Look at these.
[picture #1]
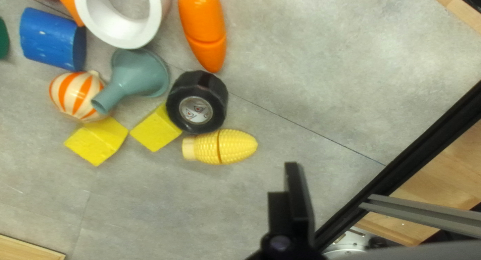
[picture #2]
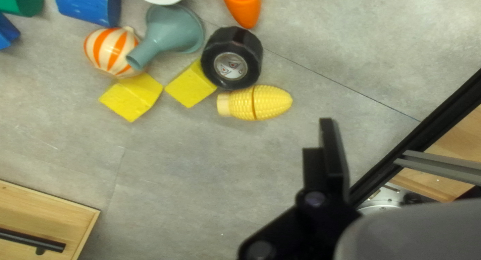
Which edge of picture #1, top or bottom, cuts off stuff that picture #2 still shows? bottom
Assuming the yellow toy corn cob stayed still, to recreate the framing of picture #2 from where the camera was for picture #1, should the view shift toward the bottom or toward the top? toward the bottom
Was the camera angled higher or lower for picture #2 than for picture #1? lower
